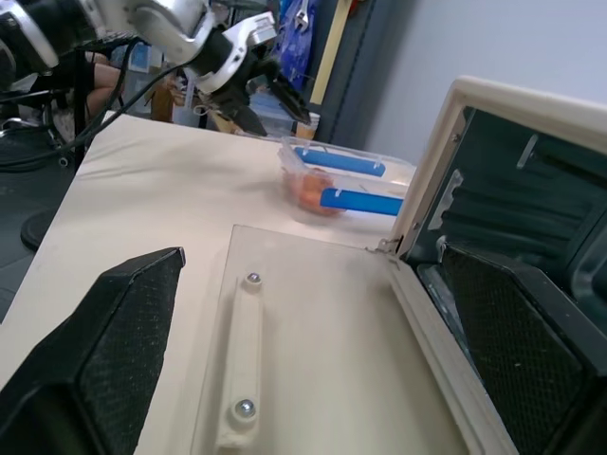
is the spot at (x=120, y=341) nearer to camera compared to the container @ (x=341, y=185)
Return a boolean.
True
